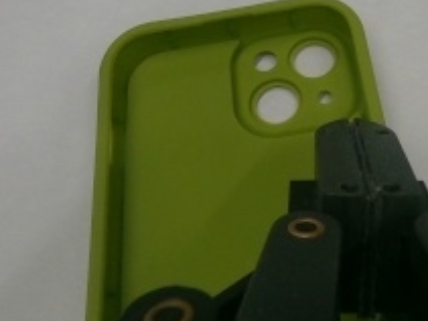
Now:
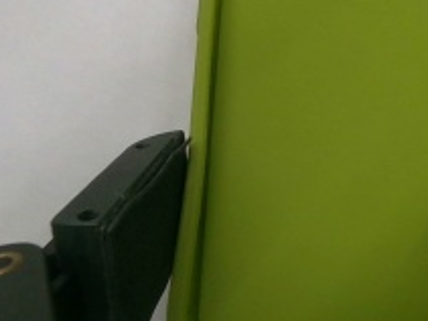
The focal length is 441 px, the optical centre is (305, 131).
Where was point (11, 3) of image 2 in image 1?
[42, 199]
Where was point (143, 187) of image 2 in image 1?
on the gripper
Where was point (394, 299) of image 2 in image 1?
out of view
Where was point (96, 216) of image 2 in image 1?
on the gripper
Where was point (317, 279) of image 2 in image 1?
out of view
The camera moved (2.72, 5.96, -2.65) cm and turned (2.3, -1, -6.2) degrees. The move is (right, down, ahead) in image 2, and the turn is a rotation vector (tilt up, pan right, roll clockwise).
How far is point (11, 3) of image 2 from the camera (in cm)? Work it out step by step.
Match in image 1: (42, 199)
Lens distortion: small
Corrected for the turn = (42, 199) rotated by (-2.3, 1, 6.2) degrees = (44, 188)
Parallax in y = 188 − 3 = 185 px
Pixels from centre = 188 − 131 = 57 px
Depth = (focal length × move down − pixels from centre × move ahead) / parallax = (441 × 5.96 − 57 × (-2.65)) / 185 = (2628.36 − (-151.05)) / 185 = 2779.41 / 185 = 15.0 cm
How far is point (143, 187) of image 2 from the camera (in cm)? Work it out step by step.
Match in image 1: it moves with the camera, so can't triangulate
Depth by eye ≈ 7.1 cm
